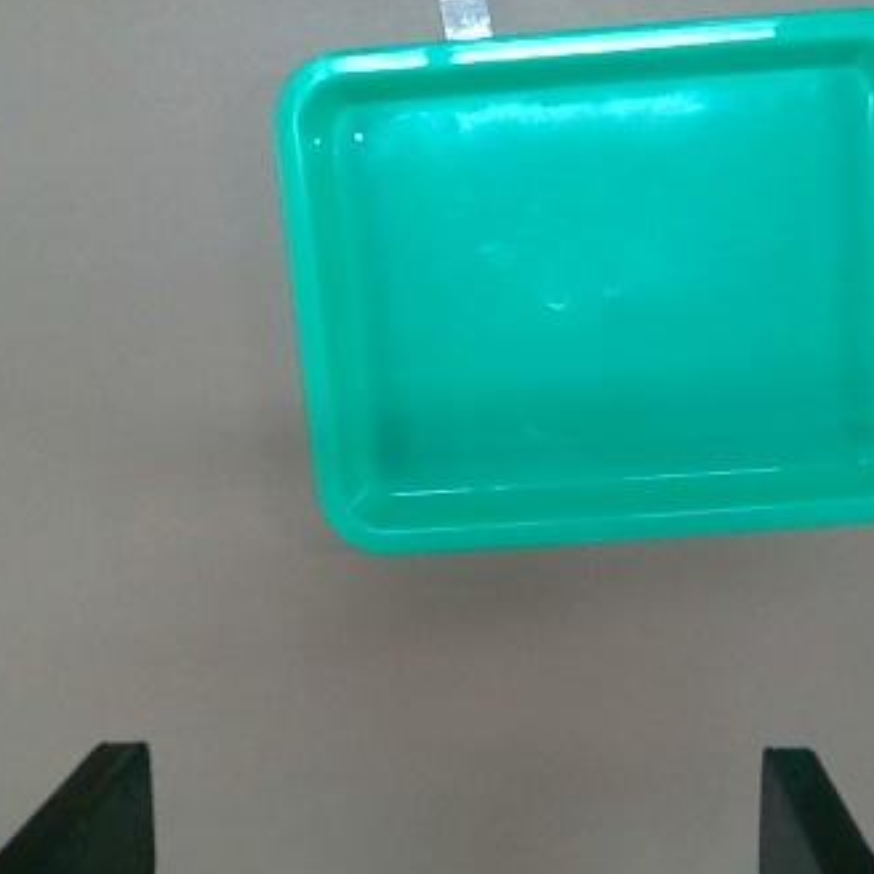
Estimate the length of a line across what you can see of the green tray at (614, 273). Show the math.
True size ~ 26.6 cm
Edge pixels: (600, 30), (638, 537)
Size in pixels = sqrt((638 - 600)**2 + (537 - 30)**2) = 508 px
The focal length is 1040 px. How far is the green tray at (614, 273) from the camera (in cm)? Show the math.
Distance from the camera = focal length * true size / size in pixels = 1040 * 26.6 / 508 = 54.5 cm
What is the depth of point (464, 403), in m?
0.57
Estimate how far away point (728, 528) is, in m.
0.56
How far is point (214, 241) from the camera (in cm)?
56.2
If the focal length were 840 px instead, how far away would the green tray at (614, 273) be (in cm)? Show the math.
Distance from the camera = focal length * true size / size in pixels = 840 * 26.6 / 508 = 44.0 cm
